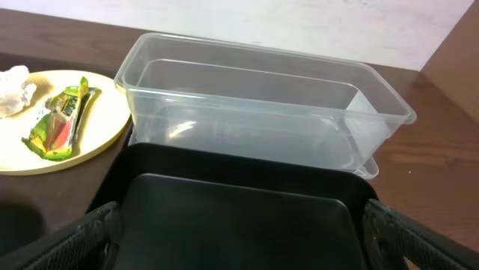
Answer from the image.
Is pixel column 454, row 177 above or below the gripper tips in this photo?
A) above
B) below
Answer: A
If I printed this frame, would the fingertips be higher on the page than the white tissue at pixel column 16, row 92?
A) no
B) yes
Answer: A
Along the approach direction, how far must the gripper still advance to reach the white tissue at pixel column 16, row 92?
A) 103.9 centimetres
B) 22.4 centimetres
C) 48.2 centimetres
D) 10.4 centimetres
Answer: B
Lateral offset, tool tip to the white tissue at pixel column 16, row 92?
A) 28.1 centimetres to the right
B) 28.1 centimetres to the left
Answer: B
